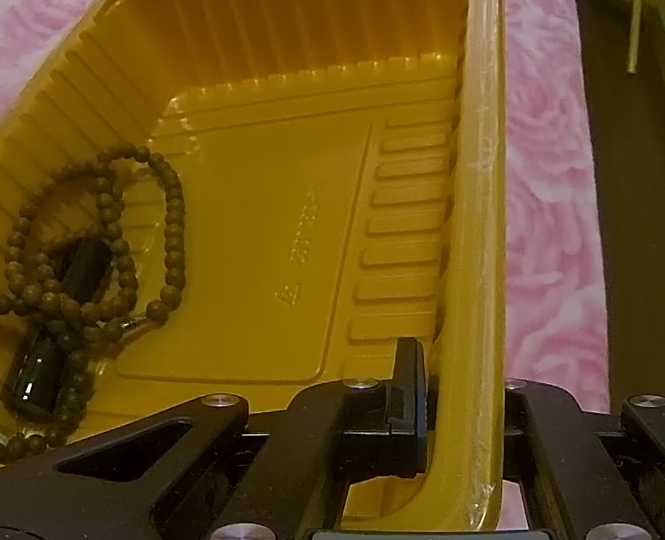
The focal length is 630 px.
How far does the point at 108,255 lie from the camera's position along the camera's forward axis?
0.25 m

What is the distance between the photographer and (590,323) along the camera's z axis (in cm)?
34.8

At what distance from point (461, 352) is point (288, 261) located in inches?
5.28

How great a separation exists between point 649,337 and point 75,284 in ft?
3.99

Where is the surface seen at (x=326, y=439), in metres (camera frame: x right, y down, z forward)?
(-0.001, 0.023, 0.084)

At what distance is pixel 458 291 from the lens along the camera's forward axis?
114 millimetres

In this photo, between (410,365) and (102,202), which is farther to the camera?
(102,202)

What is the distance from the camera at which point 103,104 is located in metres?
0.29

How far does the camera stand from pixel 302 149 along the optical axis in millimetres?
271

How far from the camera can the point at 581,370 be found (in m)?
0.33

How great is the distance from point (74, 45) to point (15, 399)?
0.546 ft

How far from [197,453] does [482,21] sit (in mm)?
141

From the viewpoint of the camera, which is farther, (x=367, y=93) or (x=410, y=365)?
(x=367, y=93)

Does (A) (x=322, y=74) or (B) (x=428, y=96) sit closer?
(B) (x=428, y=96)

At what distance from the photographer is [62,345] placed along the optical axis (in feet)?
0.73

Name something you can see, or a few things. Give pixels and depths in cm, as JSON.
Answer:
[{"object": "yellow tray", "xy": [482, 123], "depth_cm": 13.9}]

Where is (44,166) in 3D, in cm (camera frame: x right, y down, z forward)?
(-12.6, -4.1, 25.5)

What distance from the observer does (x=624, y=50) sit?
173.8 cm
